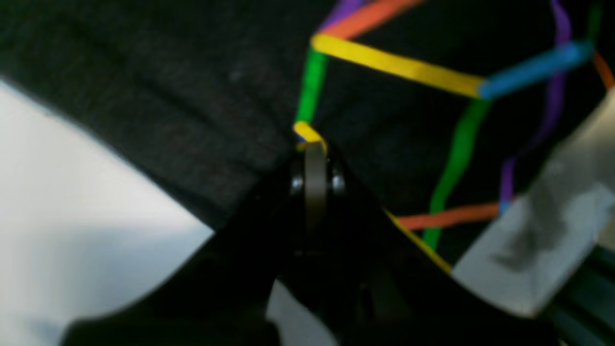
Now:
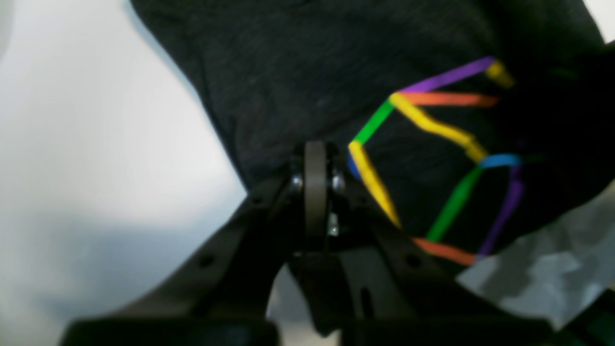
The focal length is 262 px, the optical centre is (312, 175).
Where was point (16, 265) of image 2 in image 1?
out of view
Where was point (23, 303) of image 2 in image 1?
out of view
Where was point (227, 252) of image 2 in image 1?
on the gripper
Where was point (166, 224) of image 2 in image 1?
[27, 314]
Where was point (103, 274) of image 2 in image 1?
out of view
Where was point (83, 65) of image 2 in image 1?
out of view
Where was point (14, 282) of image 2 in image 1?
out of view
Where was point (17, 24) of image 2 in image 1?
out of view
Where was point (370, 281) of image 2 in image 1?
on the gripper
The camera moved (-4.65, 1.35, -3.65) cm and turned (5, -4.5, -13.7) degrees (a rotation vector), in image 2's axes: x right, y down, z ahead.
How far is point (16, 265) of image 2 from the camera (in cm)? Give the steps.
In image 1: out of view, so can't triangulate
Depth ~ 18.0 cm
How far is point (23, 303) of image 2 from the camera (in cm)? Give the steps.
In image 1: out of view, so can't triangulate
Depth ~ 18.1 cm
